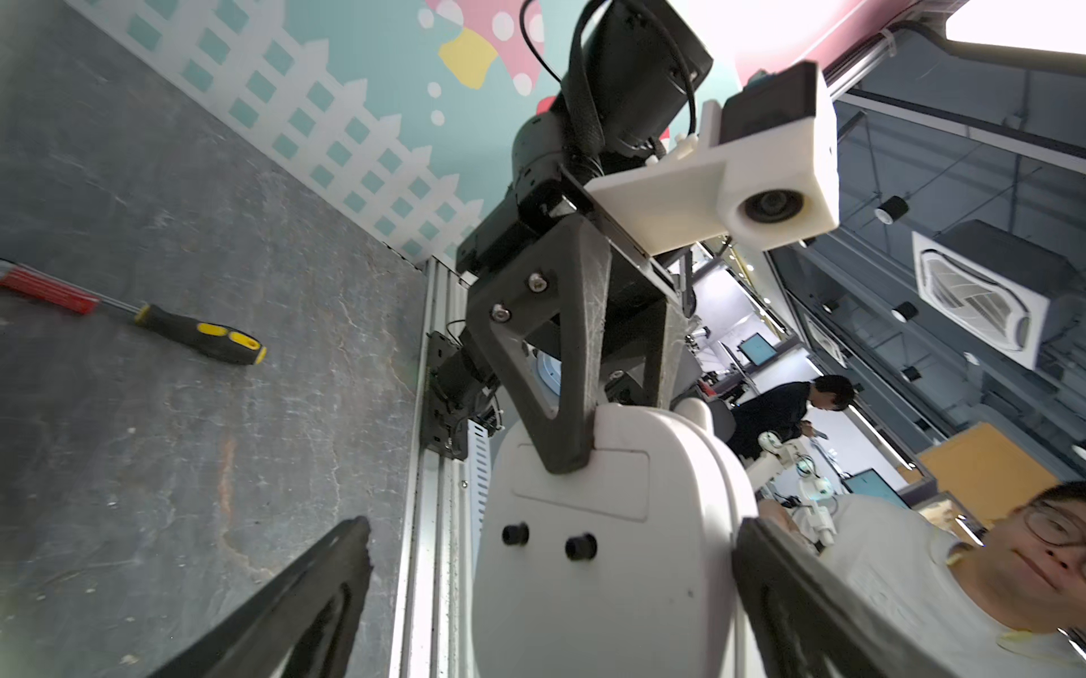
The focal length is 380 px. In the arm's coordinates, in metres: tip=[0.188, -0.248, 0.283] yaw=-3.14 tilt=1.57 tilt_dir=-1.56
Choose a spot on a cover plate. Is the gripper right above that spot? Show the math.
Cover plate: pixel (581, 484)
Spot straight below the gripper: below the image
Gap right in the image: about 0.011 m
Gap up in the image: about 0.023 m
Image right, in the arm's axes = (cos(yaw), sin(yaw)) = (cos(-3.14), sin(-3.14)) = (-1.000, -0.002)
Image up, in the arm's axes = (-sin(yaw), cos(yaw)) = (0.002, -1.000)
Move = gap right * image right + gap up * image up = 0.011 * (-1.000, -0.002) + 0.023 * (0.002, -1.000) = (-0.011, -0.023) m
Goal = tip + move = (0.188, -0.248) + (-0.011, -0.023) = (0.177, -0.271) m
Length of the move = sqrt((-0.011)^2 + (-0.023)^2) = 0.025 m
Lined up (within 0.02 m)? 0.025 >= 0.02, so no
